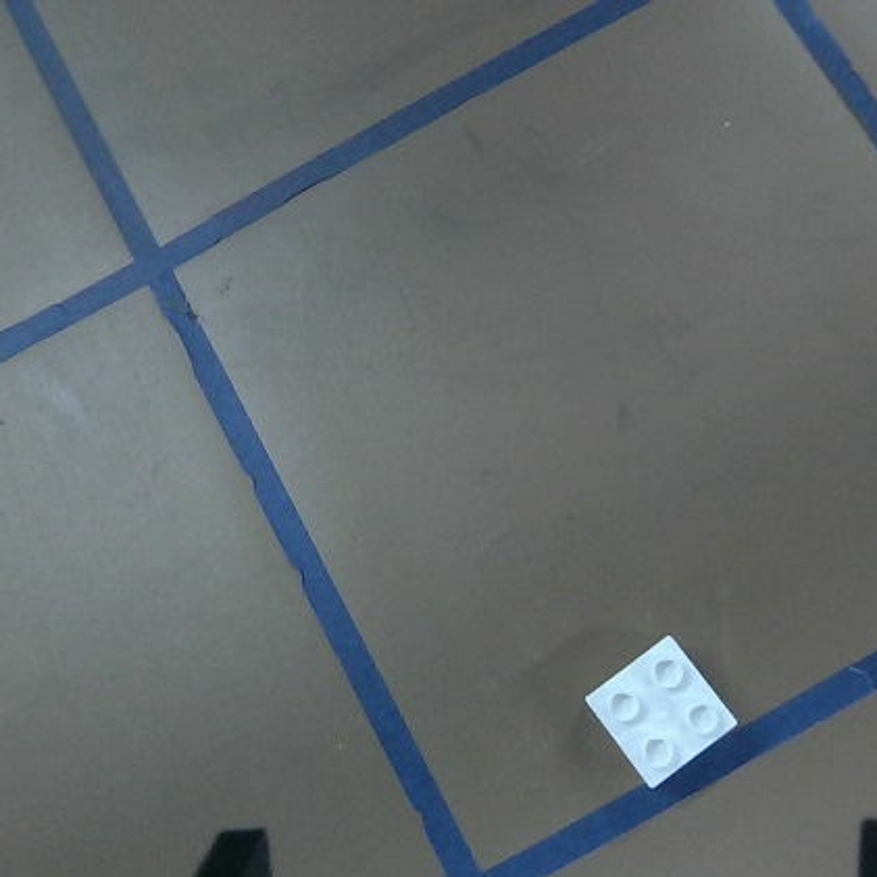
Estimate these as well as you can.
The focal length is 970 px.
The distance from the camera to the white block @ (657,707) comes out to 28.1 cm.
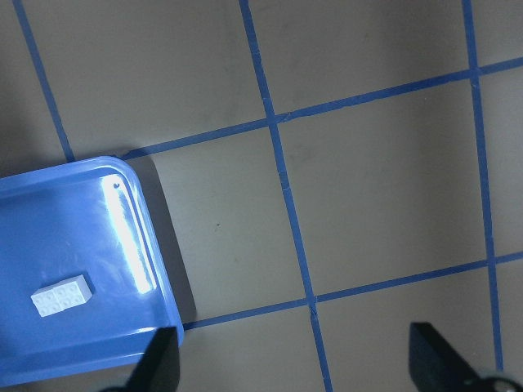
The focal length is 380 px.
The distance from the camera to the blue tray @ (75,220) comes out to 47.5 cm.
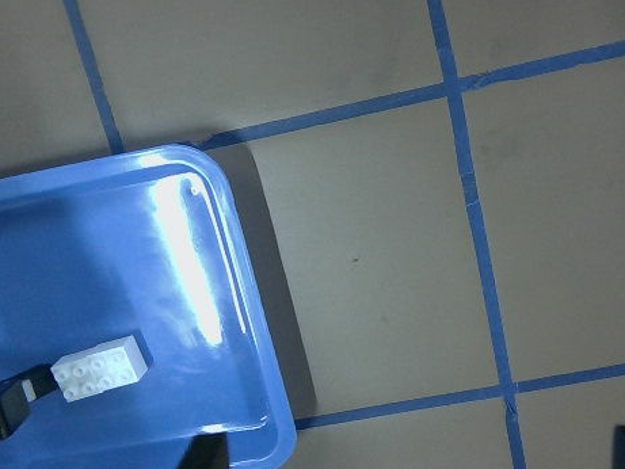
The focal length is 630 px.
The distance from the camera to the blue tray @ (58,262) comes out to 48.7 cm.
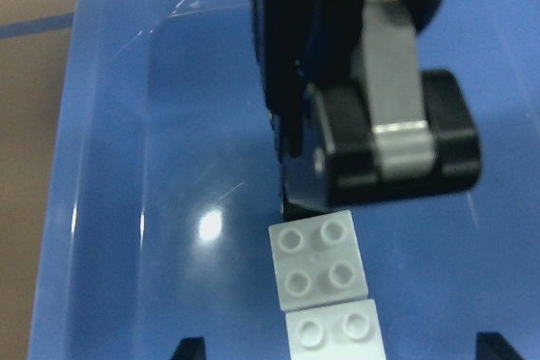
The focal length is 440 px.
The distance from the camera to the white block @ (338,357) comes out to 14.9 cm.
